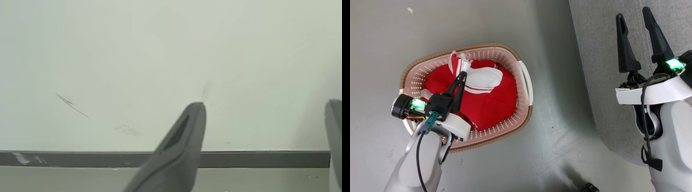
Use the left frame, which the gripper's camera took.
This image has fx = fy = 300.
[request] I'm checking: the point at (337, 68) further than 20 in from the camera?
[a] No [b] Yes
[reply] a
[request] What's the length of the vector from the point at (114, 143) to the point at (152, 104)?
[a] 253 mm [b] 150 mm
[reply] b
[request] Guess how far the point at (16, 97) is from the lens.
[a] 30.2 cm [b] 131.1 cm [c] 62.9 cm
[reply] c
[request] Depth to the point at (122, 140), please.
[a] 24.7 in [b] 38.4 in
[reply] a
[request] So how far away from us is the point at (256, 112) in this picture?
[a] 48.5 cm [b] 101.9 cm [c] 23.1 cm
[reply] a
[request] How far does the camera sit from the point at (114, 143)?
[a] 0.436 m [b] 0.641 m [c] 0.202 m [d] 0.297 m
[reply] b
